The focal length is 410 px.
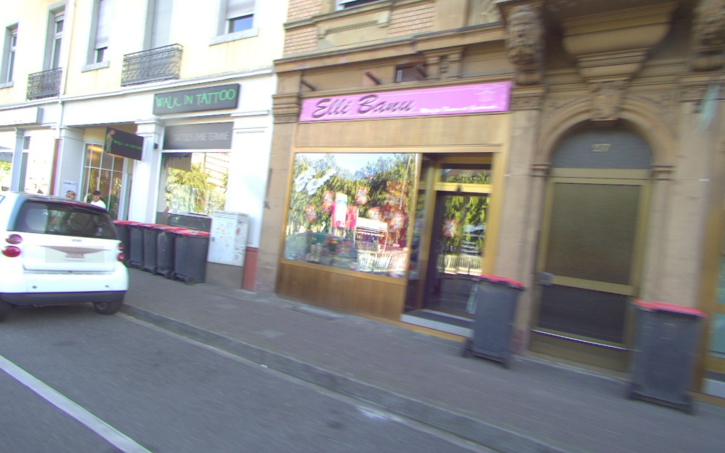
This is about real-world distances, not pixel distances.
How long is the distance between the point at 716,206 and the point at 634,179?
3.11ft

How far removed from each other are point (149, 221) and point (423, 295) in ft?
24.6

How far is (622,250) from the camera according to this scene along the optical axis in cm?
558

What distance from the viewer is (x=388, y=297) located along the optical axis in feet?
22.1

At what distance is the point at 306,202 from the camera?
8496 millimetres

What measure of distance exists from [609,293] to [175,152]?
969 centimetres

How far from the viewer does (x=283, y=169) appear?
8113 mm

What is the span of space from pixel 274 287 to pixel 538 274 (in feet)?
15.6

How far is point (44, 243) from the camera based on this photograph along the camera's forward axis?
4.96 metres

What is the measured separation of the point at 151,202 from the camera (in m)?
10.5

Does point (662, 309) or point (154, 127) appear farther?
point (154, 127)

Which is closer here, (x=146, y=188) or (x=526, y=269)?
(x=526, y=269)

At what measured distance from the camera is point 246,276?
27.5 ft

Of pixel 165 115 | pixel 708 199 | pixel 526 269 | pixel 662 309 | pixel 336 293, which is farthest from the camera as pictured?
pixel 165 115

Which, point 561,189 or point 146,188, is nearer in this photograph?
point 561,189

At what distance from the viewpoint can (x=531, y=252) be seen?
5.81 meters

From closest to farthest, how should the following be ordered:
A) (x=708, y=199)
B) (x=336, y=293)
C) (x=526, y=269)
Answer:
(x=708, y=199)
(x=526, y=269)
(x=336, y=293)

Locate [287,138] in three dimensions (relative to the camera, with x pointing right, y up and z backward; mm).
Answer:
(-1485, 1659, -8100)

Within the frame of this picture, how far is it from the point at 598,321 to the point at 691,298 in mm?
1094

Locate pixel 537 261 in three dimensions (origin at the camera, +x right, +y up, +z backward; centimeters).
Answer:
(252, -49, -599)

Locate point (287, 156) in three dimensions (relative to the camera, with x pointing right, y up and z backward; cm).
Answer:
(-148, 133, -810)

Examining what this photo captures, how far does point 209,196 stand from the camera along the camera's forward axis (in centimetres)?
1149

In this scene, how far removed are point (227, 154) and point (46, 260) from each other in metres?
4.88
